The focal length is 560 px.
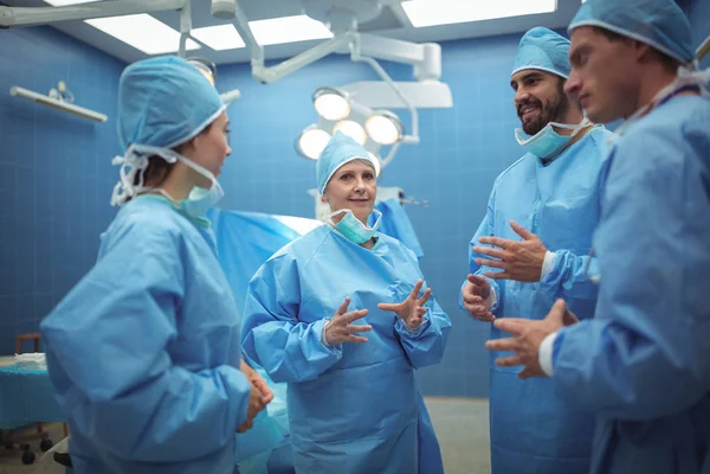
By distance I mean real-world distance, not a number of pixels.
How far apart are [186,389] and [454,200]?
3.61 metres

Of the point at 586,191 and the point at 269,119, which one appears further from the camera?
the point at 269,119

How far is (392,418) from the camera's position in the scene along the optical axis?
1641 millimetres

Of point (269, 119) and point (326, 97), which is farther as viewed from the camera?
point (269, 119)

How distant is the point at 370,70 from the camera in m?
4.59

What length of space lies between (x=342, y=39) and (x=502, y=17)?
72.7 inches

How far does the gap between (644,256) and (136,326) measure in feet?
2.75

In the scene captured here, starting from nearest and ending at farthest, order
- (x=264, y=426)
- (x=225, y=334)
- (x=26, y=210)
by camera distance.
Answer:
1. (x=225, y=334)
2. (x=264, y=426)
3. (x=26, y=210)

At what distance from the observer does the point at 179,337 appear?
109 centimetres

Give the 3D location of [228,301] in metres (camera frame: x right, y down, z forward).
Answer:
(-0.26, 0.13, 1.16)

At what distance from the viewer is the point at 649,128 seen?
911 millimetres

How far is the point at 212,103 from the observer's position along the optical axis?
1207mm

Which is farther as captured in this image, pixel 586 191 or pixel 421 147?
pixel 421 147

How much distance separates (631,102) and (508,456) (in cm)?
104

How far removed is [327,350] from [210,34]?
11.4 ft

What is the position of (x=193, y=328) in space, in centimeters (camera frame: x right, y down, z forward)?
(-31, 18, 109)

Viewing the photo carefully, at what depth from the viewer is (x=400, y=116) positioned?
4516 mm

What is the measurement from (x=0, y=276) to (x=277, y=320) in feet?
9.04

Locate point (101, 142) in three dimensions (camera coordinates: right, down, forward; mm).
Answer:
(-2019, -748, 4449)

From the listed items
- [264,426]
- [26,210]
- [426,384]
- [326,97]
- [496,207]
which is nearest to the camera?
[496,207]

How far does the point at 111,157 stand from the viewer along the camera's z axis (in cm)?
461

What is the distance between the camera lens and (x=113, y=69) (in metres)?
4.62

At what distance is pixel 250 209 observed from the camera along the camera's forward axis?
15.8 ft
